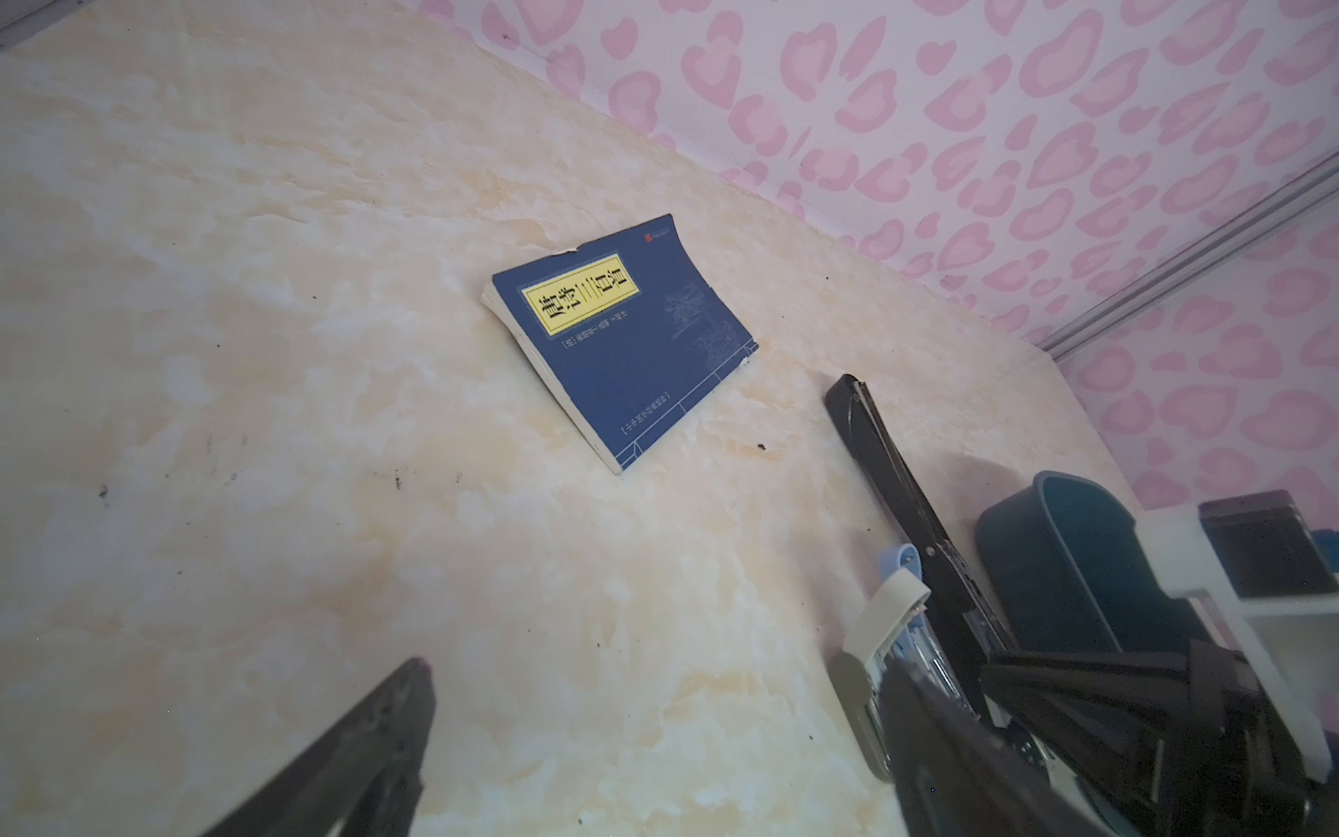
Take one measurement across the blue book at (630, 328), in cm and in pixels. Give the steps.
True size ≈ 12.7 cm
Endpoints: (571, 250), (690, 408)
Size in the image = √((690 - 571)² + (408 - 250)²) = 198 px
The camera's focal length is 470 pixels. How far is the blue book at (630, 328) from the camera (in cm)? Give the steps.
Depth = focal length × true size / size in the image = 470 × 12.7 / 198 = 30.1 cm
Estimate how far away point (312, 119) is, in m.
0.31
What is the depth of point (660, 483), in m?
0.29
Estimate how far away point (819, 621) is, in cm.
29.2
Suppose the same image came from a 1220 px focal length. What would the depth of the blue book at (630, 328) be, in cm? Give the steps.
Depth = focal length × true size / size in the image = 1220 × 12.7 / 198 = 78.3 cm
